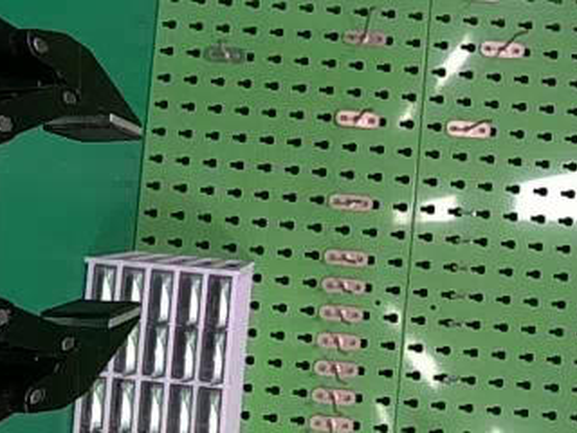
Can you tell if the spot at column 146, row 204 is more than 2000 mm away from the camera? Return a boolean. false
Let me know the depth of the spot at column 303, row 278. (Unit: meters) 0.697
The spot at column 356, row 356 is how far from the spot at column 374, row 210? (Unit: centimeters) 26.4
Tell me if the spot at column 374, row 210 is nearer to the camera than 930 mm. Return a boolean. true
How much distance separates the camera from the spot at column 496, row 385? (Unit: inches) 27.3
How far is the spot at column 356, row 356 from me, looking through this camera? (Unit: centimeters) 69.0
